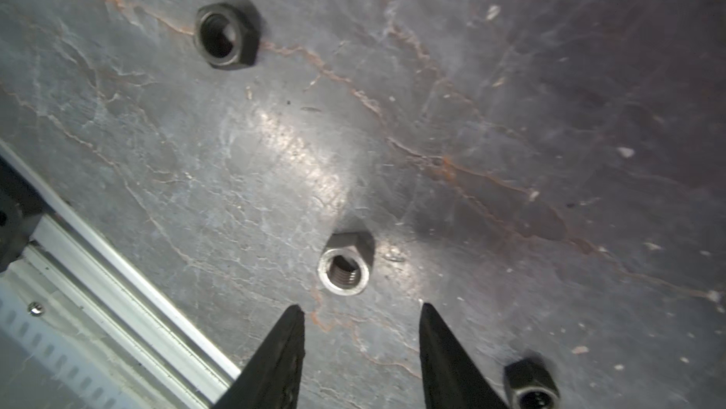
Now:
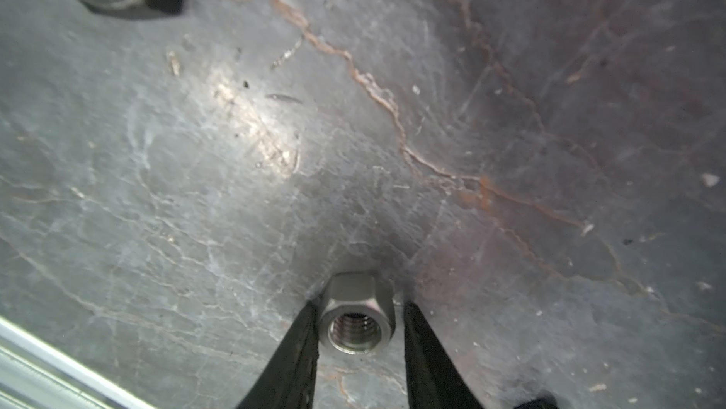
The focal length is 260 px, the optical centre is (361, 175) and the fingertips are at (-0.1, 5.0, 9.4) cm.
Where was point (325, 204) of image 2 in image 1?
[337, 179]
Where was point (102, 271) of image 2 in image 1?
[196, 230]
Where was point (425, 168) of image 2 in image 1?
[403, 151]
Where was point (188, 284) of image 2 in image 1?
[248, 240]
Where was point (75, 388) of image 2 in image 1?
[168, 327]
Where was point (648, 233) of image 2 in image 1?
[586, 198]
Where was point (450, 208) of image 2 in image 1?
[424, 180]
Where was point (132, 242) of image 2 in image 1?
[215, 209]
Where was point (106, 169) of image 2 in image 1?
[206, 159]
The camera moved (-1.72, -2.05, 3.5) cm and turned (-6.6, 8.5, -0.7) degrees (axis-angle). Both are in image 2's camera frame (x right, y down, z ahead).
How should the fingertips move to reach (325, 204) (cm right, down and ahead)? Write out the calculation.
Match in image 1: (337, 179)
Lens distortion: small
With the camera's turn undone = (337, 179) rotated by (6.6, -8.5, 0.7) degrees = (297, 148)
Shift in y = 148 − 204 = -56 px
Pixels from centre = 148 − 175 = -27 px
Depth = (focal length × move down − pixels from centre × move ahead) ÷ shift = (260 × (-2.05) − (-27) × 3.5) ÷ (-56) = (-533 − (-94.5)) ÷ (-56) = -438.5 ÷ (-56) = 7.8 cm
Right of the camera = (x − centre x) × depth ÷ focal length = (325 − 361) × 7.8 ÷ 260 = -1.1 cm
Down from the camera = (y − centre y) × depth ÷ focal length = (204 − 175) × 7.8 ÷ 260 = 0.9 cm
Offset = (right, down, depth) − fingertips = (-1.1, 0.9, 7.8) − (-0.1, 5.0, 9.4) = (-1.0, -4.1, -1.6) cm
Between the fingers? no
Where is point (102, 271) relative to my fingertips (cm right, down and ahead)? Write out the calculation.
Match in image 1: (196, 230)
Lens distortion: small
With the camera's turn undone = (196, 230) rotated by (6.6, -8.5, 0.7) degrees = (139, 201)
Shift in y = 201 − 271 = -70 px
Pixels from centre = 201 − 175 = 26 px
Depth = (focal length × move down − pixels from centre × move ahead) ÷ shift = (260 × (-2.05) − 26 × 3.5) ÷ (-70) = (-533 − 91) ÷ (-70) = -624 ÷ (-70) = 8.9 cm
Right of the camera ≈ -8.9 cm
Down from the camera ≈ 3.1 cm
Offset = (right, down, depth) − fingertips = (-8.9, 3.1, 8.9) − (-0.1, 5.0, 9.4) = (-8.8, -1.9, -0.5) cm
Between the fingers? no
